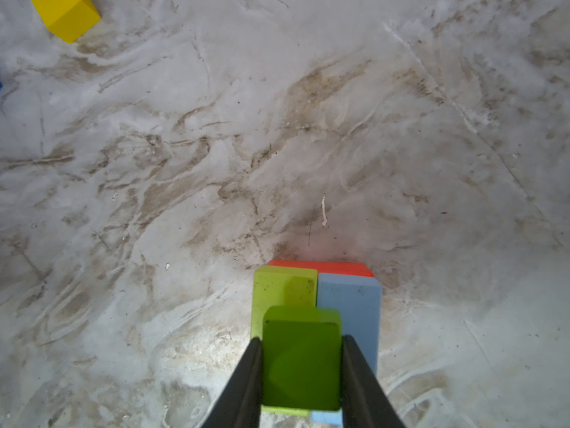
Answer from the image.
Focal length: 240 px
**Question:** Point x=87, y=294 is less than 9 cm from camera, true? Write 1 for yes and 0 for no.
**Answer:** 0

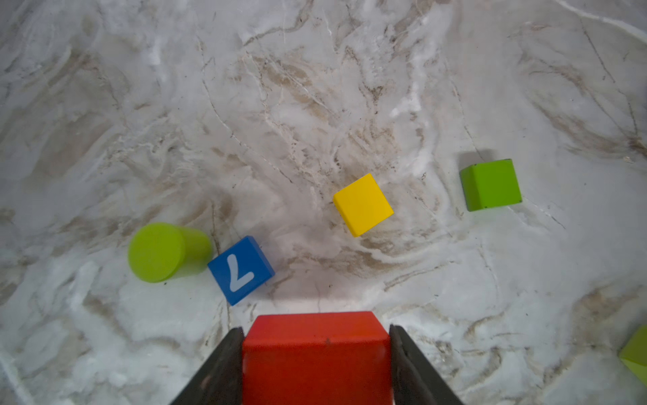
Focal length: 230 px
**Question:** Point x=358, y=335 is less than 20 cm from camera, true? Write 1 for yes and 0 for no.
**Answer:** 1

